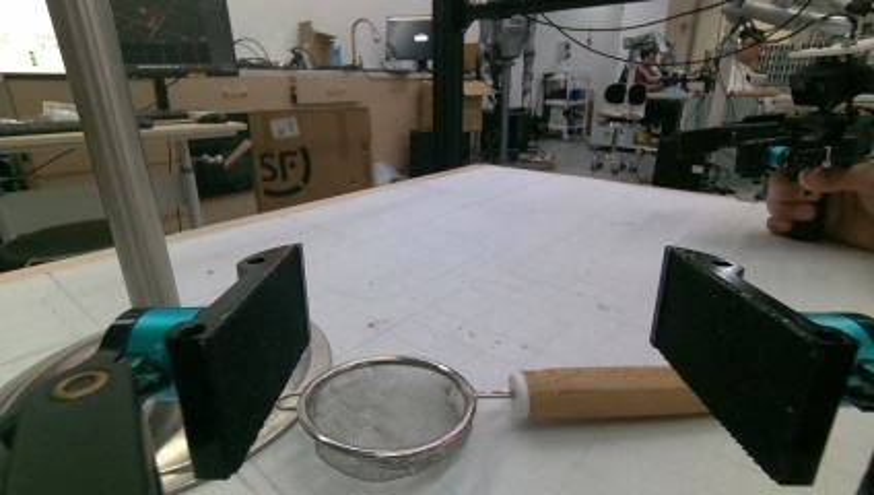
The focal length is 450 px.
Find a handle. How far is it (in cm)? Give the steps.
Location: (642, 390)
Opposite edges: (608, 368), (608, 417)
Apparent span = 417 − 368 = 49 px
Actual span ≈ 2.0 cm
Depth = focal length × actual span / apparent span = 450 × 2.0 / 49 = 18.4 cm
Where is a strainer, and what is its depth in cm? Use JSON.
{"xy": [386, 409], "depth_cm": 19.1}
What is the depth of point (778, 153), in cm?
33.2
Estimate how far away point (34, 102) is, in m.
1.68
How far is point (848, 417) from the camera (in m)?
0.19
